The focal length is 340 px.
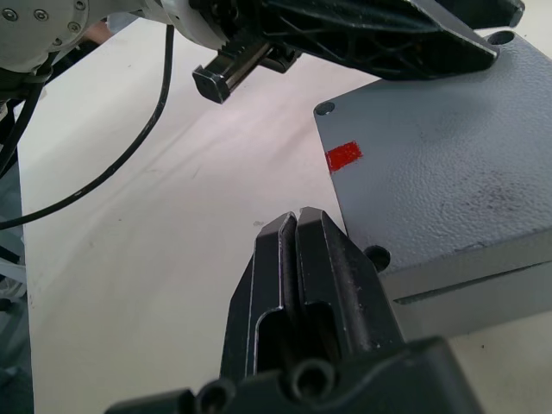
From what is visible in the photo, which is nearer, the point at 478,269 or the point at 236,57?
the point at 478,269

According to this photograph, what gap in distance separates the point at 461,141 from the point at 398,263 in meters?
0.042

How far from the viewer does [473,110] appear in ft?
0.328

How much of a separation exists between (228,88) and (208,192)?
0.115 meters

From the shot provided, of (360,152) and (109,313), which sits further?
(109,313)

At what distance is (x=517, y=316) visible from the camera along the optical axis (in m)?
0.115

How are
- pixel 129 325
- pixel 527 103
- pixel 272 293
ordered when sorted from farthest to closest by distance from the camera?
pixel 129 325 > pixel 527 103 > pixel 272 293

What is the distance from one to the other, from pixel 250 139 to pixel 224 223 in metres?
0.066

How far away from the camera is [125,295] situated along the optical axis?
20.5 centimetres

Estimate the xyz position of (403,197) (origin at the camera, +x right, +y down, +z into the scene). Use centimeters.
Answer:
(3.4, -0.2, 9.1)

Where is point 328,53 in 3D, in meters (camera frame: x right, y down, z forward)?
(0.019, -0.054, 0.120)

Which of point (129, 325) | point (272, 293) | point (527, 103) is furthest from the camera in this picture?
point (129, 325)

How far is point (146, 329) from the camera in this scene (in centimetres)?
18.5

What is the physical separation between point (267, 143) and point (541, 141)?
160 mm

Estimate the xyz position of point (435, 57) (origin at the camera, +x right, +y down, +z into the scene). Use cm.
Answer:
(4.9, -4.6, 10.3)

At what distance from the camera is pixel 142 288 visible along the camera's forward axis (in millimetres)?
203

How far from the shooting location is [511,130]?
91 mm

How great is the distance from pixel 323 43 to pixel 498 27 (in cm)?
5.8

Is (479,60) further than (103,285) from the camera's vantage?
No

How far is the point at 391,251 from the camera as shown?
84mm

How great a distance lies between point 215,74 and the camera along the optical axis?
0.120m

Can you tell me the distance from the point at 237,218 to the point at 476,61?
0.143 metres

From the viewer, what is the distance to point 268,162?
215 mm
